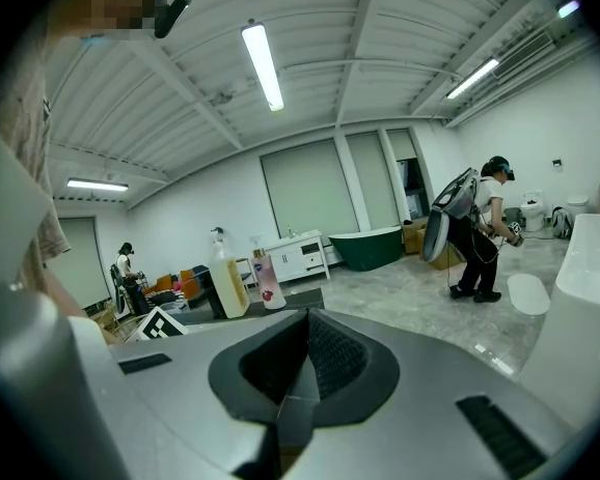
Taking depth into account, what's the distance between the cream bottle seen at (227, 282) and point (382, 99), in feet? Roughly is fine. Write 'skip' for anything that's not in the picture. 12 ft
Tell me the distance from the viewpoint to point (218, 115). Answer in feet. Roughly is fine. 6 ft
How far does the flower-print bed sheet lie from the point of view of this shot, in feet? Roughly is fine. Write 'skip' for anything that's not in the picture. skip
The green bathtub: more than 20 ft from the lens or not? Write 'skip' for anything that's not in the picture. no
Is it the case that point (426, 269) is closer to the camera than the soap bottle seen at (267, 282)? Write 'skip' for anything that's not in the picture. no
